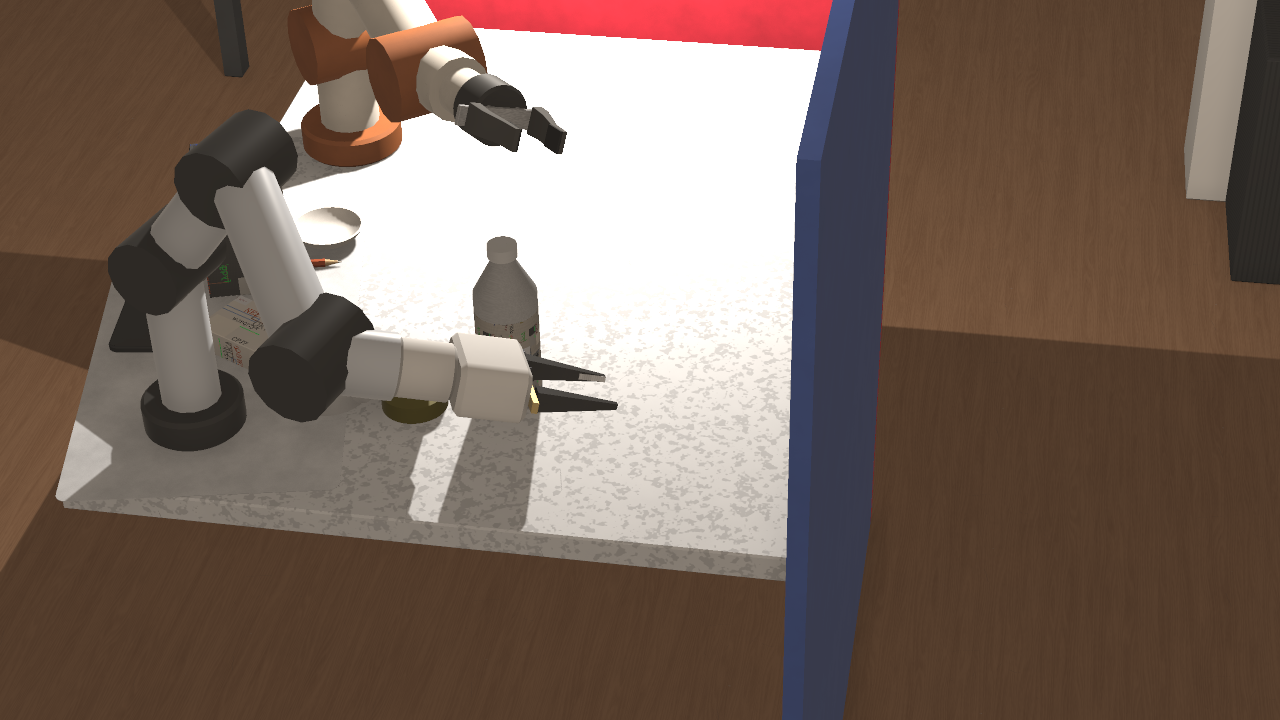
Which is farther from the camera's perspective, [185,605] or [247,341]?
[185,605]

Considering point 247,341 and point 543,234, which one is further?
point 543,234

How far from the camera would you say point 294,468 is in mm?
2196

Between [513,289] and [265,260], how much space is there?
0.32 meters

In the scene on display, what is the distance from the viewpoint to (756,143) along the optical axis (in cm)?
268.3

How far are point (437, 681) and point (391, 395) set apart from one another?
122.0 centimetres

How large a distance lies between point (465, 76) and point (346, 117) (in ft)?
1.39

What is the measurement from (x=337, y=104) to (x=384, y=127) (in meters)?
0.06

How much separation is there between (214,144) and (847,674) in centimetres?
136.3

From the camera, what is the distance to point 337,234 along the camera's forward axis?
8.300 feet

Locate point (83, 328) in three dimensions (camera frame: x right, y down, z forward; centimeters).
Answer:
(-93.9, -5.3, 376.3)

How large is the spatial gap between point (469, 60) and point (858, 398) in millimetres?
691

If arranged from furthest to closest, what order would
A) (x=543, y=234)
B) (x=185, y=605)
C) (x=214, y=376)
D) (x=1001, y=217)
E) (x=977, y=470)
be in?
(x=1001, y=217)
(x=977, y=470)
(x=185, y=605)
(x=543, y=234)
(x=214, y=376)

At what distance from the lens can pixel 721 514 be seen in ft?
6.98

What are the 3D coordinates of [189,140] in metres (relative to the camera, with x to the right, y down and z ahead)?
(-0.860, -0.419, 4.262)

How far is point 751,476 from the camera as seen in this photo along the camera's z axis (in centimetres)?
217.3

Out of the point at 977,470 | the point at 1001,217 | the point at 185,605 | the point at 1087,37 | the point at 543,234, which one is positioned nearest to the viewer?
the point at 543,234

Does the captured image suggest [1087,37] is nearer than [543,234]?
No

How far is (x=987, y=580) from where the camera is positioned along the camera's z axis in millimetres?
3209

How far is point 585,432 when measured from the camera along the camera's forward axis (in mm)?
2234

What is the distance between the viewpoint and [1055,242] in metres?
3.92

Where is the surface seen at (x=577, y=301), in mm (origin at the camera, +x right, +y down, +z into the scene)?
(-68, -63, 2421)

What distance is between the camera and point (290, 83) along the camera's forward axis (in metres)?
4.43
